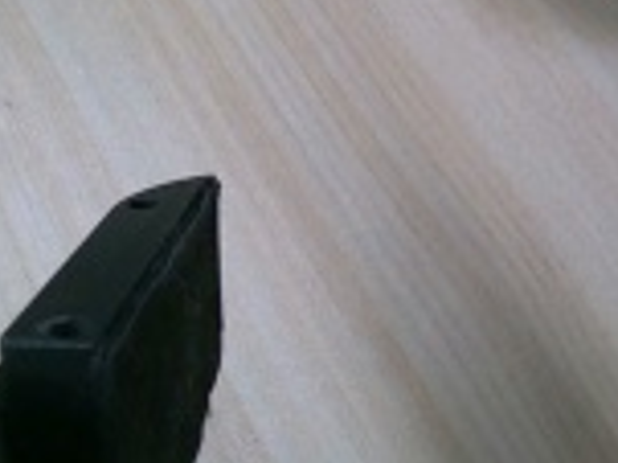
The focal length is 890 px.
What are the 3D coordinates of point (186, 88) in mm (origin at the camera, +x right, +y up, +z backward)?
(-23, 27, -169)

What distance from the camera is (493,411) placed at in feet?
0.473

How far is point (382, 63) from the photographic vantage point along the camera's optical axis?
6.34 inches

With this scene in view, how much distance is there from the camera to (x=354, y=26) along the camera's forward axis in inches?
6.45

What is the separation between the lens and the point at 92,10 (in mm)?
177

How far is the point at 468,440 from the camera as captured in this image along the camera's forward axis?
0.144 m

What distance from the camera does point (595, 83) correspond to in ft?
0.496

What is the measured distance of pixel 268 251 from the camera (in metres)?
0.159

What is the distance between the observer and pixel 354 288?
0.154 m

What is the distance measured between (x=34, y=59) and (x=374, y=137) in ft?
0.230

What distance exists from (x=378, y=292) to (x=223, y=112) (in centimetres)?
4.5

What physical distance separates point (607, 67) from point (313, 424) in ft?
0.261

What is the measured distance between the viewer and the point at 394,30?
0.162m

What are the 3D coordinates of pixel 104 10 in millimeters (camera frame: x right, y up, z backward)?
(-40, 44, -177)

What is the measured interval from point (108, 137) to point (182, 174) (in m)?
0.017

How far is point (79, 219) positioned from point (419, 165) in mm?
63

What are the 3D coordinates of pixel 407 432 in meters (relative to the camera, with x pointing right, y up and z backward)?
(0.016, -0.033, -0.147)

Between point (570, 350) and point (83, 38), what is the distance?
0.357 feet
